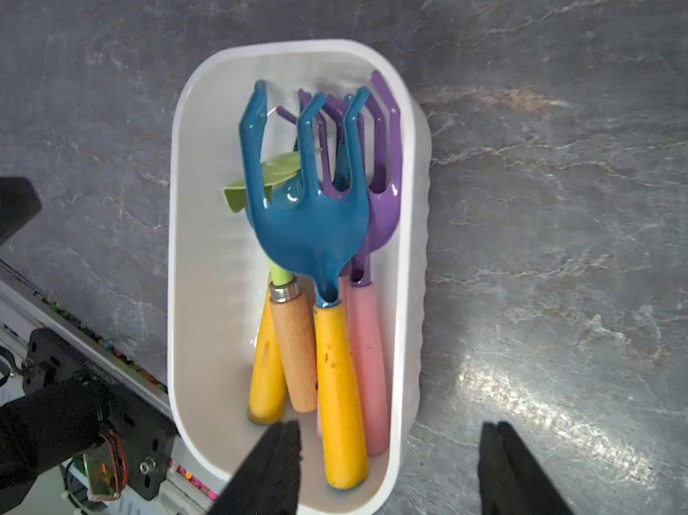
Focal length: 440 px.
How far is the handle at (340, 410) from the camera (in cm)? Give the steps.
Real size ≈ 9.8 cm
Opposite edges: (330, 307), (349, 488)
Size in pixels = sqrt((349 - 330)^2 + (488 - 307)^2) = 182 px
Depth = focal length * real size / size in pixels = 440 * 9.8 / 182 = 23.7 cm
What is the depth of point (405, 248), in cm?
21.6
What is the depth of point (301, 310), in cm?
28.0
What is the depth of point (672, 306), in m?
0.23
